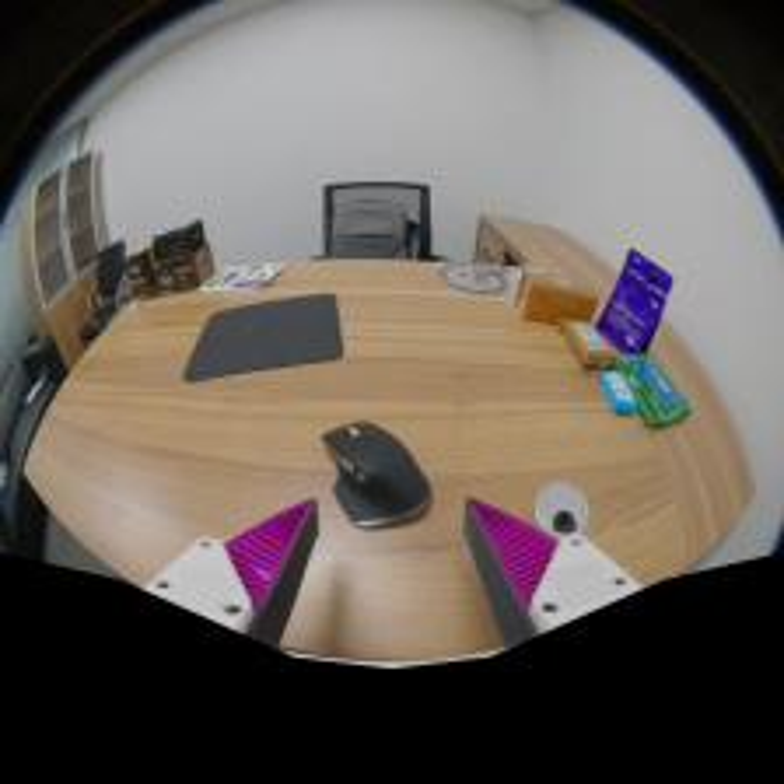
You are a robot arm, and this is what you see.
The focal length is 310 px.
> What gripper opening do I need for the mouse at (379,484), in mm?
Just about 80 mm.
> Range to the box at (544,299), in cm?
48.7 cm or so.
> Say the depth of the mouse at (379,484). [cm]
Roughly 24.8 cm.
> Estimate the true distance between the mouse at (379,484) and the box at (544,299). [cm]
It comes to 44.4 cm.
